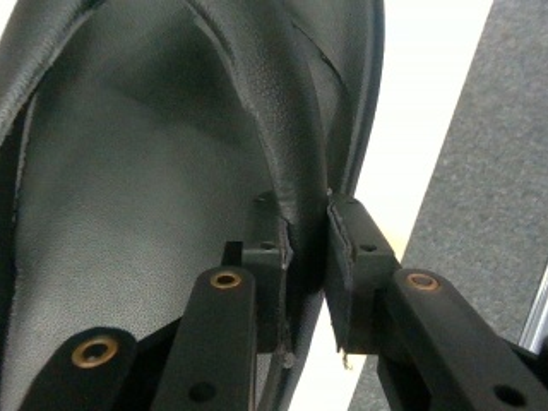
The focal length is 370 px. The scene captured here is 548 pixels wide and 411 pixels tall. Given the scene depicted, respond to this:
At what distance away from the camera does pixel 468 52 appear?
28.4 centimetres

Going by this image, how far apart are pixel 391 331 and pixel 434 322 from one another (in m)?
0.015

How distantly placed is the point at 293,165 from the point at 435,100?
0.231 metres

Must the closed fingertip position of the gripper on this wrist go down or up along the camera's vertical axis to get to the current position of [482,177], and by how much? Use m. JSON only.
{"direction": "up", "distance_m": 0.075}

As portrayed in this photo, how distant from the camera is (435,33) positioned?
0.279 metres

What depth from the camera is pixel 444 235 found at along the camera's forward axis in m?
0.898

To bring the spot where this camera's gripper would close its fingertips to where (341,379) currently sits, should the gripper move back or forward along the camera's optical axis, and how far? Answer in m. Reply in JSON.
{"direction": "forward", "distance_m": 0.133}

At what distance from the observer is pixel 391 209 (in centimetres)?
26.8

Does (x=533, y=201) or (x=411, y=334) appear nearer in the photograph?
(x=411, y=334)

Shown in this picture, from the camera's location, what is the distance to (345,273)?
8.1cm

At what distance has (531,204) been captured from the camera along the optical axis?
930 mm

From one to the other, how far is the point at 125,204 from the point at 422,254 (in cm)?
86.4

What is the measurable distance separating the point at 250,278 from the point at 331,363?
0.652 ft

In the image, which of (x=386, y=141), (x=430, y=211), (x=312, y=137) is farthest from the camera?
(x=430, y=211)

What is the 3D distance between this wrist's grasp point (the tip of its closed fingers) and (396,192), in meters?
0.178

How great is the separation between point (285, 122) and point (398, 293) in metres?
0.044

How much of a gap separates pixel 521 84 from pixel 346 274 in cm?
110.0

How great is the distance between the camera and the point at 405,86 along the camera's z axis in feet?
0.838

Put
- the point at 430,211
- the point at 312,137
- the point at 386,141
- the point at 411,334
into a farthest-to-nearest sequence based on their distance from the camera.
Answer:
the point at 430,211 → the point at 386,141 → the point at 312,137 → the point at 411,334

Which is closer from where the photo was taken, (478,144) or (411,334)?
(411,334)

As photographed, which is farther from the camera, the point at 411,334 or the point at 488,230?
the point at 488,230

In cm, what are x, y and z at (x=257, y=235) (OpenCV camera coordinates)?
(-0.4, 0.7, 8.5)

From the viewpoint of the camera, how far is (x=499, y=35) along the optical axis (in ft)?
3.093

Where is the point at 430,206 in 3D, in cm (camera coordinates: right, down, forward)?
(37.1, 0.2, 89.2)

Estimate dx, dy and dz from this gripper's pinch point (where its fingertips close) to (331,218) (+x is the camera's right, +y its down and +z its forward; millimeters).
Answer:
(8, -3, -19)

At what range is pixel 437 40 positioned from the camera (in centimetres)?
28.0

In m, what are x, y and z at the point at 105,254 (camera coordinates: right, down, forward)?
(-0.063, 0.018, 0.137)
